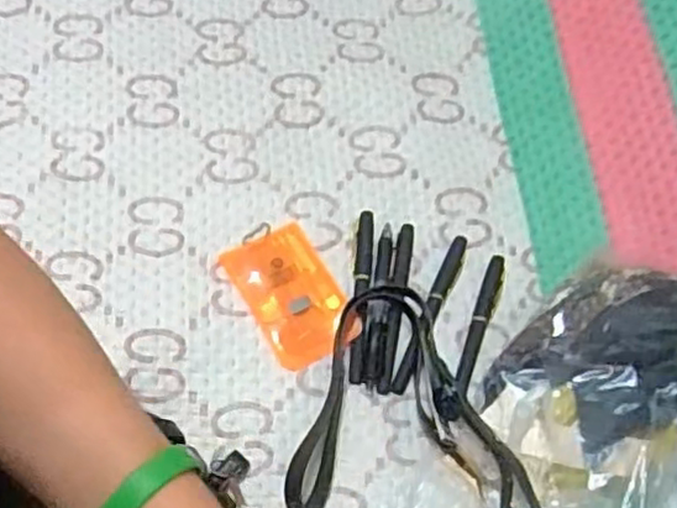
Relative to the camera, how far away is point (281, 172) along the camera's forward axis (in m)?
0.63

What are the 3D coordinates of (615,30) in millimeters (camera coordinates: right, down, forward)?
(225, -183, 707)

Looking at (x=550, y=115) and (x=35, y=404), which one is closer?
(x=35, y=404)

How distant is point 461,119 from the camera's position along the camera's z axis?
68.9cm

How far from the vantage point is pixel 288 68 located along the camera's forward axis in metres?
0.67

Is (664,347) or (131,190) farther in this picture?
(131,190)

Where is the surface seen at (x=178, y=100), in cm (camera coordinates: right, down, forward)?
(-13.8, -12.9, 63.3)

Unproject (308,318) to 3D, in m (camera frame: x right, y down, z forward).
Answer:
(-0.025, 0.049, 0.563)

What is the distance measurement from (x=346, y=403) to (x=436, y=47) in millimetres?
345

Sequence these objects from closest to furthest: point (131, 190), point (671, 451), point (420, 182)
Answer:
point (671, 451) → point (131, 190) → point (420, 182)

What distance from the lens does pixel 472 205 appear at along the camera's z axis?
64.6 centimetres

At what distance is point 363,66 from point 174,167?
19.9cm

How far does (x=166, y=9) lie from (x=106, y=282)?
0.922 ft

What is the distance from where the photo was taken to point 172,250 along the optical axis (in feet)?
1.87

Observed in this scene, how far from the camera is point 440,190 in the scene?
645 millimetres

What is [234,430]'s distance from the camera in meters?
0.51

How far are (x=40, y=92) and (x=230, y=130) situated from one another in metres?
0.17

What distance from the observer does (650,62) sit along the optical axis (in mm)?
686

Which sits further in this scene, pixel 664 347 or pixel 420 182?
pixel 420 182

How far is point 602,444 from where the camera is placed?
20.00 inches

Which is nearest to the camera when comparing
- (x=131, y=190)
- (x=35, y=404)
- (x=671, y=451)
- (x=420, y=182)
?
(x=35, y=404)

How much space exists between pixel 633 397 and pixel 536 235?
0.575ft

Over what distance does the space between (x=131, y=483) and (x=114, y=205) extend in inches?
12.88
